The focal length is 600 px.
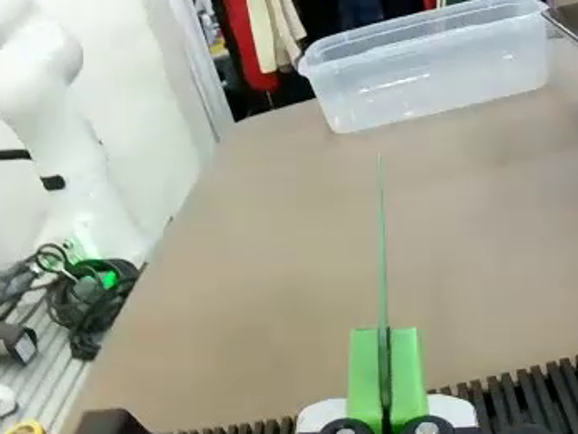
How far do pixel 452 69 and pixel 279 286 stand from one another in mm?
377

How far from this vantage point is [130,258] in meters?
0.953

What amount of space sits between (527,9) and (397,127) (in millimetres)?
266

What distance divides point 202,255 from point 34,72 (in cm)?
45.0

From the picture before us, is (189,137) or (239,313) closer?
(239,313)

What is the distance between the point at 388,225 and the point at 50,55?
2.006 ft

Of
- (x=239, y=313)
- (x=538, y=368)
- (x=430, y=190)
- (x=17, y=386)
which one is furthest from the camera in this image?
(x=17, y=386)

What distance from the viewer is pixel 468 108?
720mm

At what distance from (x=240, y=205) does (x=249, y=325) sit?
245 mm

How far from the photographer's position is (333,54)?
87.3 cm

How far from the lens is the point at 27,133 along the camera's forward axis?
2.792ft

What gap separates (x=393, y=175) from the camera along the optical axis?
60.4cm

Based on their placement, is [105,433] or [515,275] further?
[515,275]

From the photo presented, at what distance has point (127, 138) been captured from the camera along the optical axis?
2.014 metres

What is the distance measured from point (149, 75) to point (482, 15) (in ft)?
4.401

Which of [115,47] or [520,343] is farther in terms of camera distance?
[115,47]

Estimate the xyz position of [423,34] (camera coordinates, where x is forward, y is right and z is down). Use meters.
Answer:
(0.856, 0.198, -0.276)

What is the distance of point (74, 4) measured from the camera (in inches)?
71.98

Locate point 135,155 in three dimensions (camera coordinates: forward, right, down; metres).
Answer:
(2.040, -0.536, -0.209)

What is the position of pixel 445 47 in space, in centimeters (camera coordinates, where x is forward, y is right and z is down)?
(67.2, 18.2, -20.1)

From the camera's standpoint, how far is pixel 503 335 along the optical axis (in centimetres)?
33.8

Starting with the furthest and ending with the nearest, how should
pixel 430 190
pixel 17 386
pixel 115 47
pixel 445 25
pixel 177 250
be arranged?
pixel 115 47, pixel 445 25, pixel 17 386, pixel 177 250, pixel 430 190

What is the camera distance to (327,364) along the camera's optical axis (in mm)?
371
